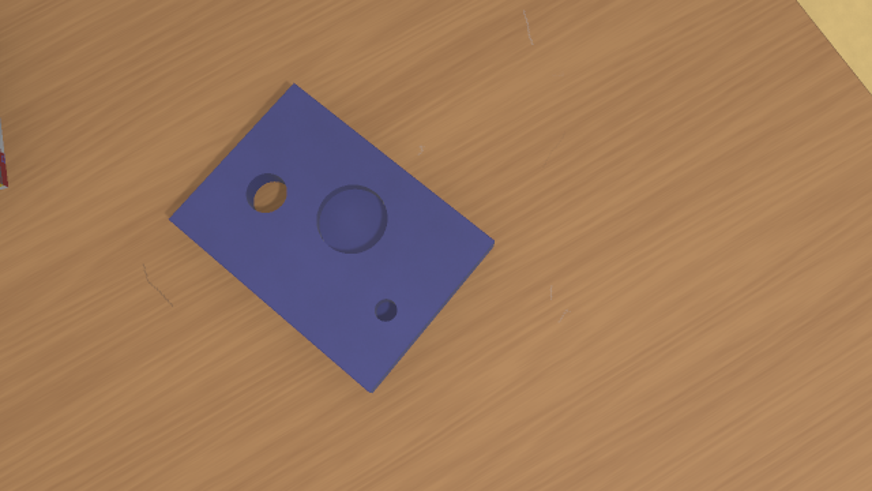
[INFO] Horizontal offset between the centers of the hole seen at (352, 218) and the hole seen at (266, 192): 0.043 metres
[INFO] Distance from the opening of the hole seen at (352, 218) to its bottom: 0.007 metres
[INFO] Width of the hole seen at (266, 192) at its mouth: 0.019 metres
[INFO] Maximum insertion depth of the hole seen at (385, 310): 0.009 metres
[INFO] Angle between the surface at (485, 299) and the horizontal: 0°
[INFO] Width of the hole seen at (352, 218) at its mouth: 0.033 metres
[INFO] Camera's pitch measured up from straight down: 13°
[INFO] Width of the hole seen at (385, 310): 0.010 metres
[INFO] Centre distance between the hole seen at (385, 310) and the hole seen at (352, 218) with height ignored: 0.045 metres
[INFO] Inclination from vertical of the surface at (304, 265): 90°
